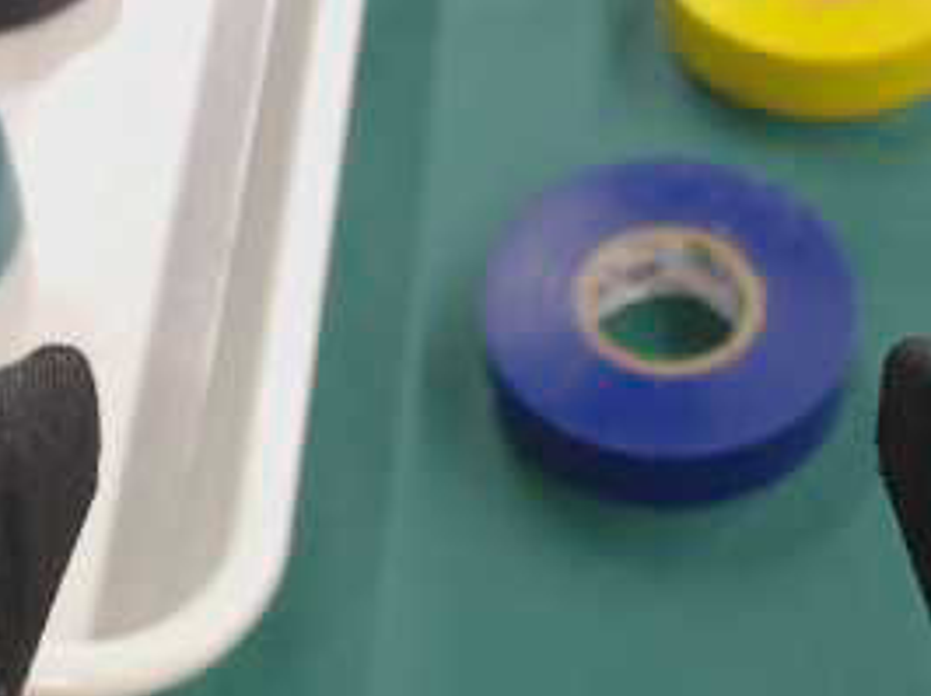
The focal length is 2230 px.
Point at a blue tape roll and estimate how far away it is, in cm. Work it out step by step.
Position in the image: (645, 428)
Opposite edges: (484, 332), (855, 332)
Size in the image = 855 - 484 = 371 px
Real size: about 7.2 cm
Depth = focal length * real size / size in the image = 2230 * 7.2 / 371 = 43.3 cm
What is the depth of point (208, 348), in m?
0.460
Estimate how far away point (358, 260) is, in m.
0.474
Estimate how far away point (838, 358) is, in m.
0.430
